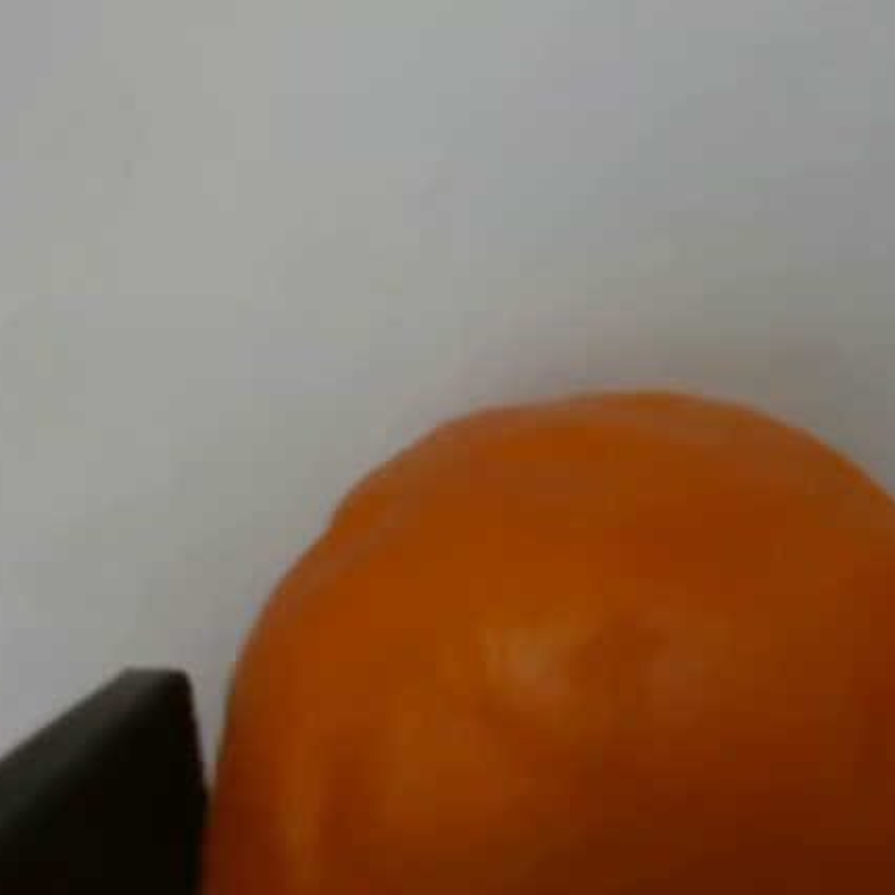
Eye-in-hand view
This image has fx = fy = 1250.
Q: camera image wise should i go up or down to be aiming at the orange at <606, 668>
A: up
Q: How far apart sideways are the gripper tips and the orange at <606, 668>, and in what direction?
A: left: 0.006 m
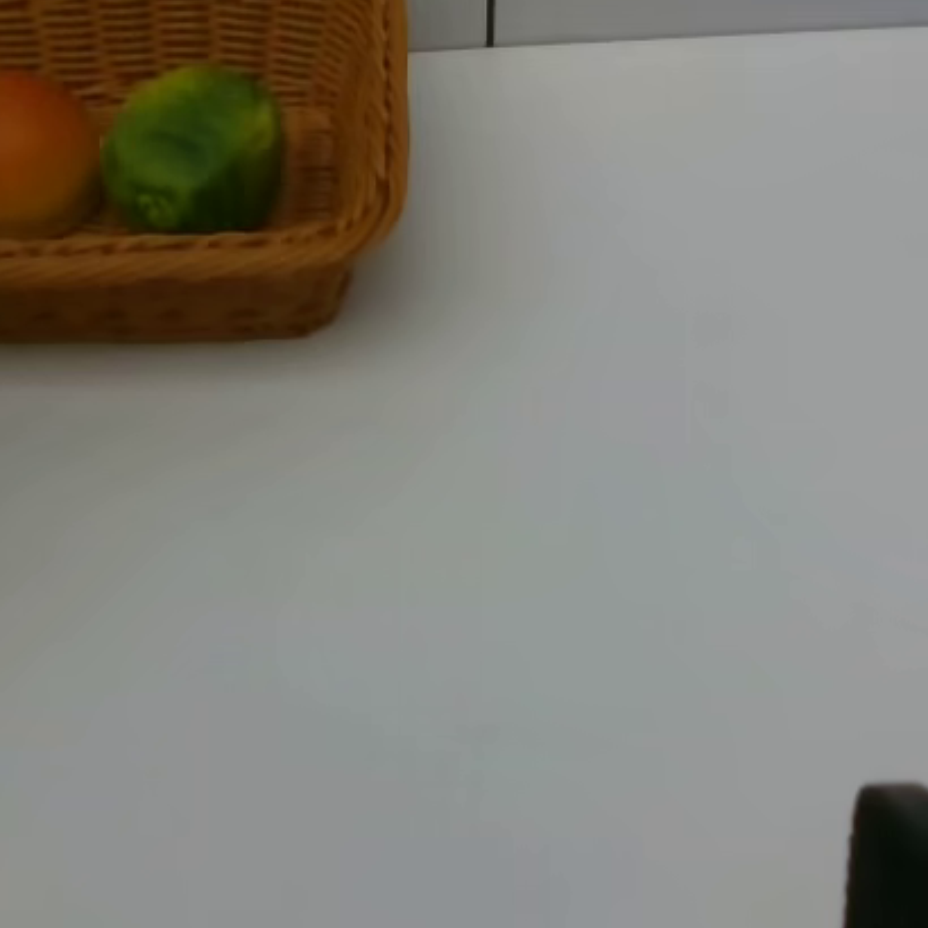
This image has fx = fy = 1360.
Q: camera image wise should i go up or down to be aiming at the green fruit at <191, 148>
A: up
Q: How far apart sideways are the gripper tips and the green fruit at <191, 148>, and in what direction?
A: left: 0.059 m
